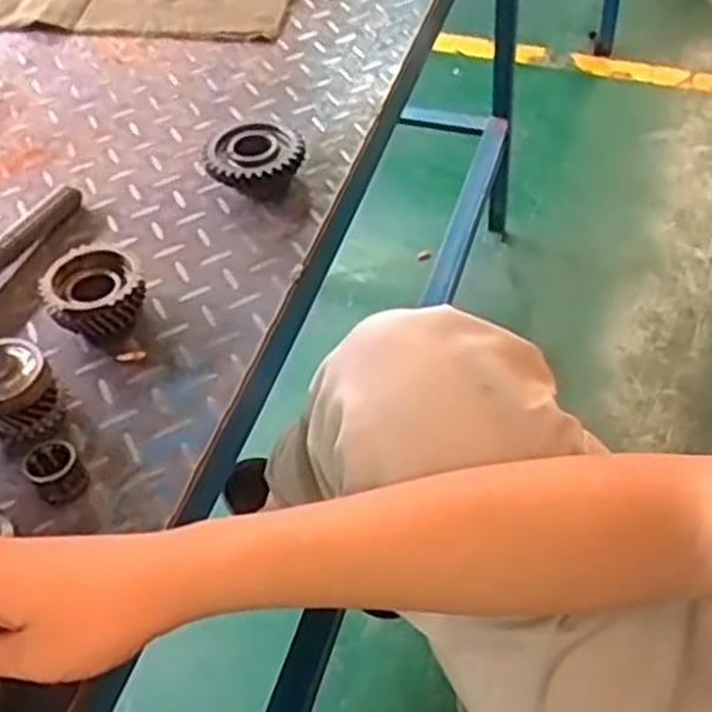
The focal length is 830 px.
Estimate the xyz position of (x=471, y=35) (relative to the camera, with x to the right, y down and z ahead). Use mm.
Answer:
(269, -719, 1948)

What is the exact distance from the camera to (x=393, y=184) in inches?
66.70

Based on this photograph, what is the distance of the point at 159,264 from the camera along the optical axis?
2.179ft

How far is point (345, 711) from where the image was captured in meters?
1.060

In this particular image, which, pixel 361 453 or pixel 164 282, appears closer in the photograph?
pixel 361 453

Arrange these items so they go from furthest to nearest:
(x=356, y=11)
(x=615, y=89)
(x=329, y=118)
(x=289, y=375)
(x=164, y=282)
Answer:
1. (x=615, y=89)
2. (x=289, y=375)
3. (x=356, y=11)
4. (x=329, y=118)
5. (x=164, y=282)

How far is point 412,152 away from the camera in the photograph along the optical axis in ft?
5.606

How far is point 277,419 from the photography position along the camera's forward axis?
4.588 feet

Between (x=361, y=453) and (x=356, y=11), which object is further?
(x=356, y=11)

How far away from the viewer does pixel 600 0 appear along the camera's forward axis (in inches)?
70.87

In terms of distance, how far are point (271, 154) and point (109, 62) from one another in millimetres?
252

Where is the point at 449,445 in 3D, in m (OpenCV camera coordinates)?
(0.052, 0.049, 0.448)

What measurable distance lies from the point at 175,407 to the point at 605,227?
4.010 ft

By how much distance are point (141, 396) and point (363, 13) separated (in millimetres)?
497

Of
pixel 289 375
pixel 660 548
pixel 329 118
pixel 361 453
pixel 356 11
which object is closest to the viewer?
pixel 660 548

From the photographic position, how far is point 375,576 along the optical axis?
0.396 metres

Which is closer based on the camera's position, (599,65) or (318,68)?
(318,68)

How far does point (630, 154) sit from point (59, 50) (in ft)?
3.902

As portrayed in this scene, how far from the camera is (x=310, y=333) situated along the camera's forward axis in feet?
4.774

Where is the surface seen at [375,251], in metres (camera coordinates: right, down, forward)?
(0.044, -0.196, 1.632)

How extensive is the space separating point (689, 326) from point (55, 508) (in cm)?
118.1

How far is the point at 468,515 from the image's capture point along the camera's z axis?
38.9 centimetres

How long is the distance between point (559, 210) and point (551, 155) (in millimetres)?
136
